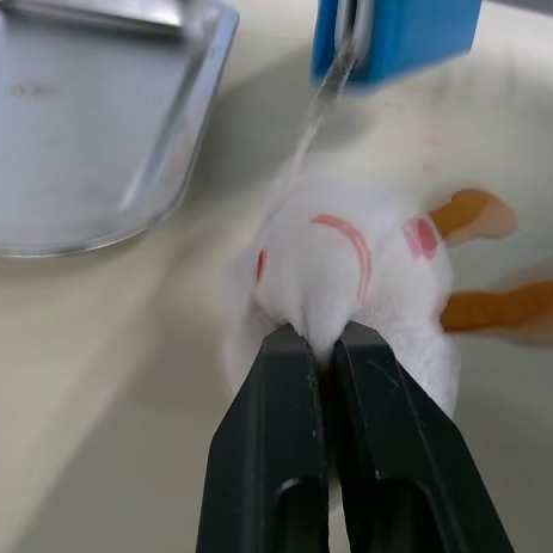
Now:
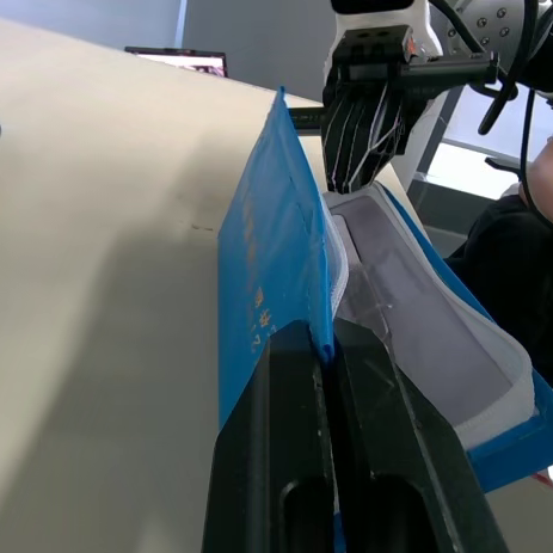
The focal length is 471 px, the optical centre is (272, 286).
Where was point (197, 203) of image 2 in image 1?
[389, 90]
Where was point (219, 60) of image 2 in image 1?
out of view
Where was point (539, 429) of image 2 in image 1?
out of view
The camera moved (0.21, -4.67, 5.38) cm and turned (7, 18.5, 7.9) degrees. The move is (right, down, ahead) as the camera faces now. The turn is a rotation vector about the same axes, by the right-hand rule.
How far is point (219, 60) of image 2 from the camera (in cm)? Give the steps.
Same point in image 1: out of view, so can't triangulate
Depth by eye ≈ 100.7 cm
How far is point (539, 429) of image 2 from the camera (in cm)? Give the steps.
Same point in image 1: out of view, so can't triangulate
Depth by eye ≈ 10.6 cm
